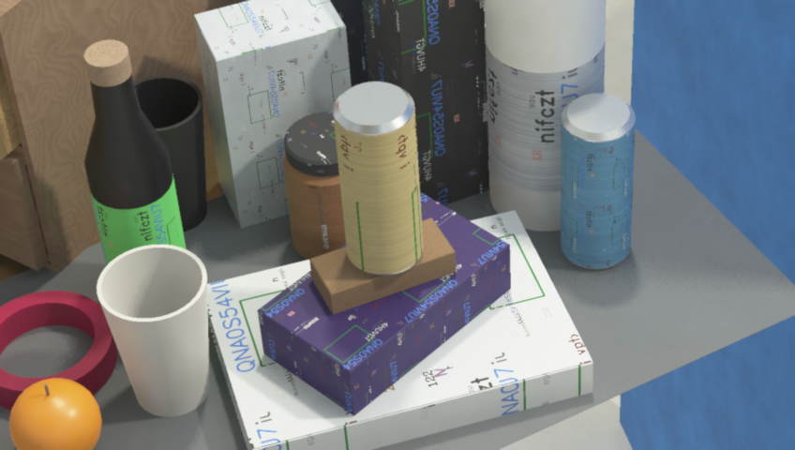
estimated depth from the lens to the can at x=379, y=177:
1.3 metres
